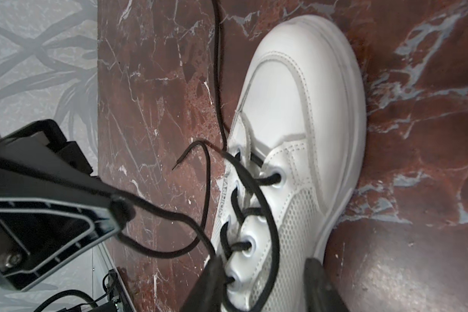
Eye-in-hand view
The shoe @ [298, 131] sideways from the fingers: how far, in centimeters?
2.1 centimeters right
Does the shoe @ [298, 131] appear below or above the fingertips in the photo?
above
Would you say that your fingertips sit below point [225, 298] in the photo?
no
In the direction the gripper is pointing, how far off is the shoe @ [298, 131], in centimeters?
about 5.4 centimeters
